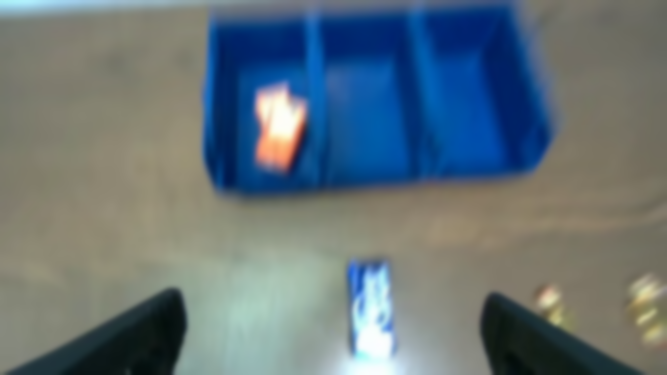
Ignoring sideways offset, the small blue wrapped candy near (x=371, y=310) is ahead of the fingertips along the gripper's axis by 140 mm.
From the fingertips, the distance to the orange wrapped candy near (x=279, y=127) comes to 245 mm.
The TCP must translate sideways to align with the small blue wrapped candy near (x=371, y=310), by 29 mm right.
